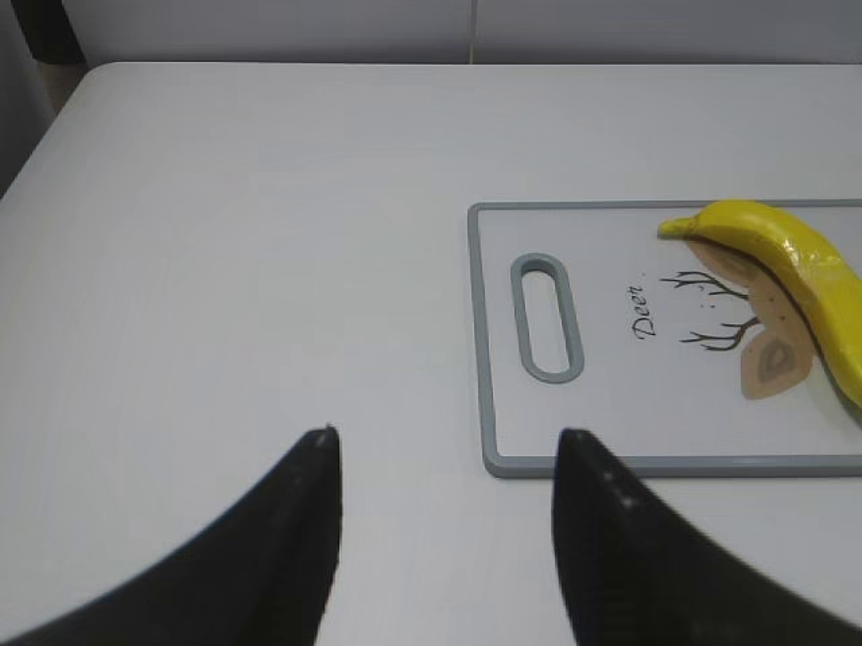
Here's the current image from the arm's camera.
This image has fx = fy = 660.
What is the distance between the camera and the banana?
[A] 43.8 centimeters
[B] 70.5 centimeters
[A]
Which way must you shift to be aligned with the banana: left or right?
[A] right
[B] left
[A]
